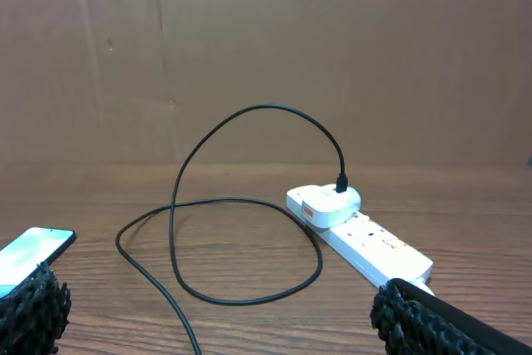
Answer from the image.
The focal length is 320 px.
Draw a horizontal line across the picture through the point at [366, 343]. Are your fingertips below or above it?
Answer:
above
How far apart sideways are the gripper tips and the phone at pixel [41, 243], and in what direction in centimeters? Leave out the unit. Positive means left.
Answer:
24.2
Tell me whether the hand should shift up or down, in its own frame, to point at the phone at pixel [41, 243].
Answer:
down
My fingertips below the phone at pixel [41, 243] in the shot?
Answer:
yes
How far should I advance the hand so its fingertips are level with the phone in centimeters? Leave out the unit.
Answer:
26.2
